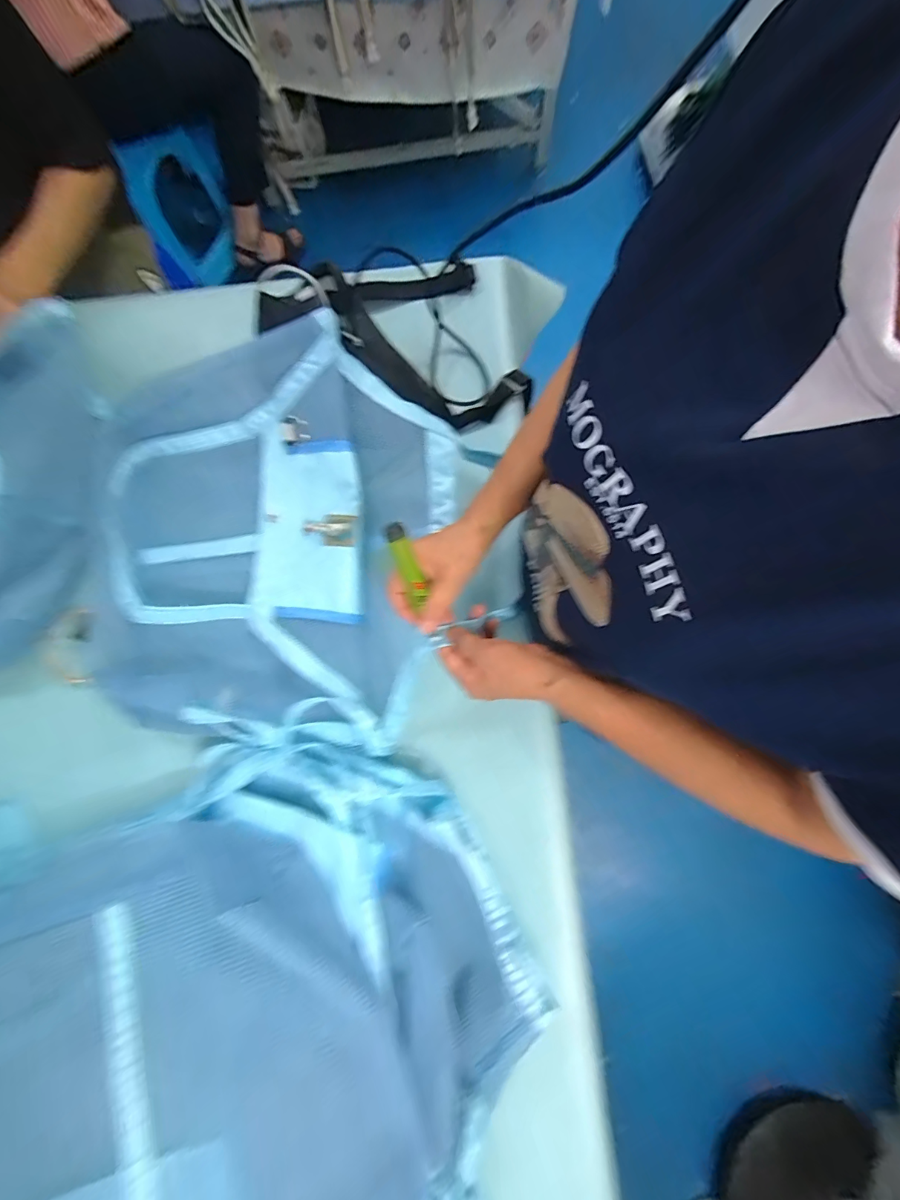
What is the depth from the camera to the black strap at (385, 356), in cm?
53.2
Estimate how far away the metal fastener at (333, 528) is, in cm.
49.0
